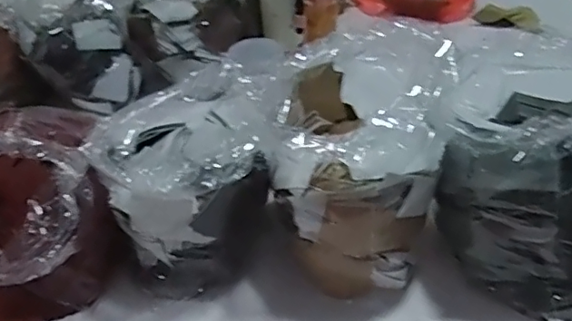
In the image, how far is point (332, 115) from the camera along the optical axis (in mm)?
648

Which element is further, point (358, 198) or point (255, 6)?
point (255, 6)

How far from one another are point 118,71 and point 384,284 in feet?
1.879

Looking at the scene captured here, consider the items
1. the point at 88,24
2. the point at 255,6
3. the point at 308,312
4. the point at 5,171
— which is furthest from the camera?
the point at 255,6

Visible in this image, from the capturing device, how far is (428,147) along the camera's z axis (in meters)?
0.510

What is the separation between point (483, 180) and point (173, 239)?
30.5cm

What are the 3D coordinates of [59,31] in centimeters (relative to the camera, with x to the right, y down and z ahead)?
(-35.8, -20.4, 86.5)

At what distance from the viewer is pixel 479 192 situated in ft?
1.651

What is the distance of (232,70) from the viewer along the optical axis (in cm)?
62.5

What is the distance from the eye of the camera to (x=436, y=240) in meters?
0.621

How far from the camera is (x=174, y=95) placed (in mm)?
642

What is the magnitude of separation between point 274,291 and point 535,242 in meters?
0.266

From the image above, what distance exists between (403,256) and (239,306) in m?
0.182

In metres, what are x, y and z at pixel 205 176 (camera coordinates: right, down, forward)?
(-0.077, 0.015, 0.525)

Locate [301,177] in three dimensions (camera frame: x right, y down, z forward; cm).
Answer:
(1.5, 1.6, 51.5)

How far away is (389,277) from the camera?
22.39 inches

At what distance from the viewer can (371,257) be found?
54.8 centimetres

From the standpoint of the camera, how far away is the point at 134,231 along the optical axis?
1.873 feet

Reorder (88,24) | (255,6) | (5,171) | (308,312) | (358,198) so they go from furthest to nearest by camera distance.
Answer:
1. (255,6)
2. (88,24)
3. (5,171)
4. (308,312)
5. (358,198)

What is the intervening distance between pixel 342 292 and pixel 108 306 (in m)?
0.256

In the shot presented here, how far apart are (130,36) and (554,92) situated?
630mm

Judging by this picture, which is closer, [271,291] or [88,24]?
[271,291]

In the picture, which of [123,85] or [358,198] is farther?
[123,85]
